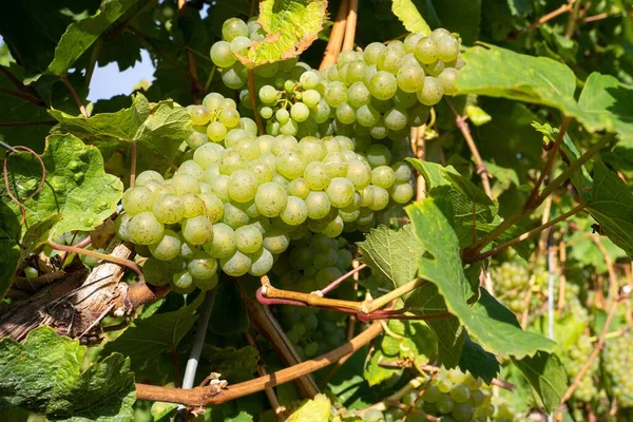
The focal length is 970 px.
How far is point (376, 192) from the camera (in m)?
0.543
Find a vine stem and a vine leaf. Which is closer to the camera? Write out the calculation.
Vine stem: pixel (259, 382), depth ≈ 53.5 cm
Vine leaf: pixel (461, 291), depth ≈ 43.5 cm
Comparison: 43.5 < 53.5
Answer: vine leaf
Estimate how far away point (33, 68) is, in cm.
59.4
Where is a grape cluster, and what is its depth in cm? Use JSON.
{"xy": [254, 204], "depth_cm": 48.9}
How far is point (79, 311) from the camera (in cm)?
47.5
